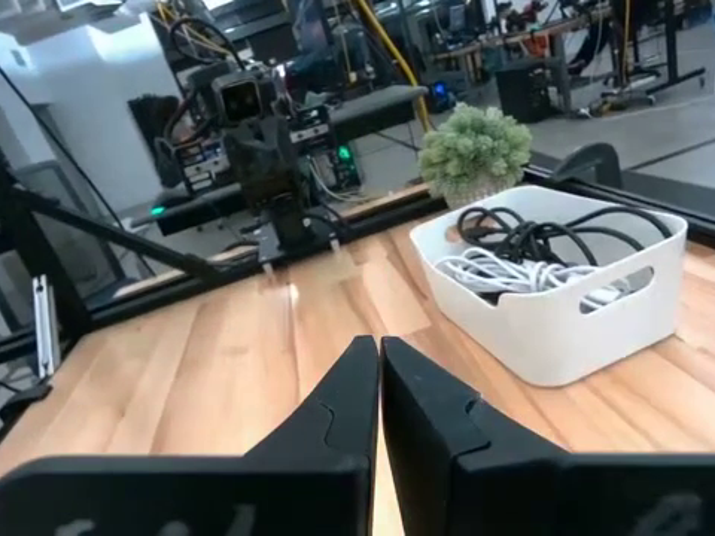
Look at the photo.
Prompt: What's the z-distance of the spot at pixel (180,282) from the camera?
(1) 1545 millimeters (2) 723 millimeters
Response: (2)

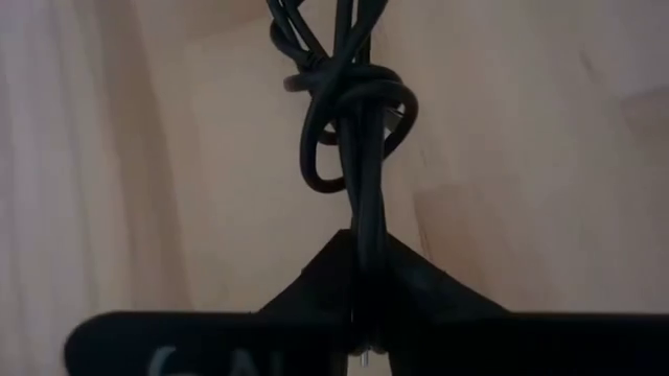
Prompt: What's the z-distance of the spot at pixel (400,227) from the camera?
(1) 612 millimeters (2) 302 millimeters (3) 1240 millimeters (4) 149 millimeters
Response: (4)

